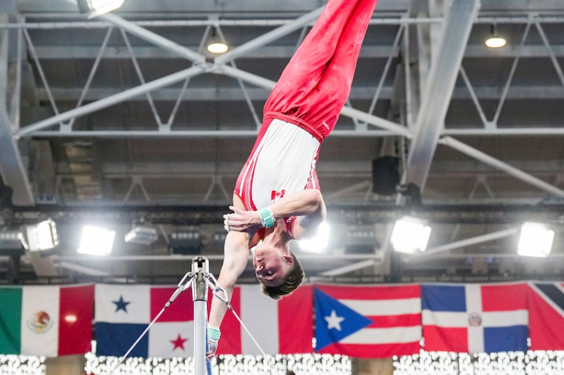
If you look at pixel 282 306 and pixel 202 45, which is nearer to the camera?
pixel 202 45

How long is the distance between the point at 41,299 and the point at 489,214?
6571mm

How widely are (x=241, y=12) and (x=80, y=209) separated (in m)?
3.45

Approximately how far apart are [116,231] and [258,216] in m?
9.93

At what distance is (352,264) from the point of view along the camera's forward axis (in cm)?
1802

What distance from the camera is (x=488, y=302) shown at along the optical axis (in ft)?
46.2

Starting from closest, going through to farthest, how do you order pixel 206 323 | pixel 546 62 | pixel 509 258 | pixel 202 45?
pixel 206 323, pixel 202 45, pixel 546 62, pixel 509 258

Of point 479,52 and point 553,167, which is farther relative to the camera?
point 553,167

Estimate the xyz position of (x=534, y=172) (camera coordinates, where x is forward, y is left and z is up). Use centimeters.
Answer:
(1612, -435, 26)

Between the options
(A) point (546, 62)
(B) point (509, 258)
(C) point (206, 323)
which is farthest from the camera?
(B) point (509, 258)

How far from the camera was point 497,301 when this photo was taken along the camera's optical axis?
555 inches

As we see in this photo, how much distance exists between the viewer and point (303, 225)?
405cm

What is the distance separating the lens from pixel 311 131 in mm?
4446

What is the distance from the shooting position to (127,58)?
1300 cm

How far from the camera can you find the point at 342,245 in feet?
45.6

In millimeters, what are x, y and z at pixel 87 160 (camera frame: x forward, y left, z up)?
(14982, 3139, 428)

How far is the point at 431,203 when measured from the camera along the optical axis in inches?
519

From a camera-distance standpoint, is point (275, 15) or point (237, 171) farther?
point (237, 171)

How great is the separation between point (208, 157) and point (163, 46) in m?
5.51

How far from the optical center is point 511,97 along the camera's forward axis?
46.0ft

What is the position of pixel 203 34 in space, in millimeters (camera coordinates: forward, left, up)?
(12545, 1064, 2077)

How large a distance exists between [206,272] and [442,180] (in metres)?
13.6

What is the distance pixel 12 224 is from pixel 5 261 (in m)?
5.79
